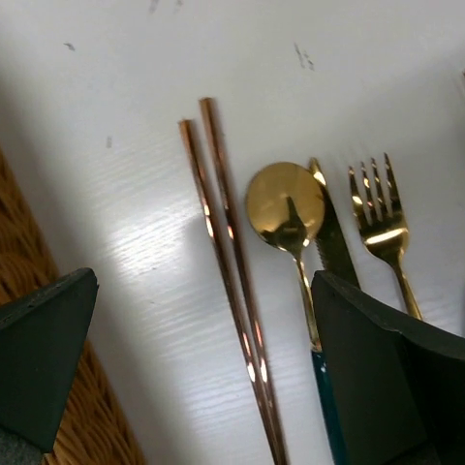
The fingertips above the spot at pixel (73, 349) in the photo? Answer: yes
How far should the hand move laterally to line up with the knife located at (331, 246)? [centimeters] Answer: 6.7 to the right
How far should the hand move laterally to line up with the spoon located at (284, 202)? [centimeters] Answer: 4.1 to the right
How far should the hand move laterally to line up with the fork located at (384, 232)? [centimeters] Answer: 9.2 to the right
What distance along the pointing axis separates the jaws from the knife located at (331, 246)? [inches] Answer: 1.7
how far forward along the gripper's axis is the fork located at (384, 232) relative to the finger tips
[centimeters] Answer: 4.4
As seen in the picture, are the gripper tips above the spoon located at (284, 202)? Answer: no
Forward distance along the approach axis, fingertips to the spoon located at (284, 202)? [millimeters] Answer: 60
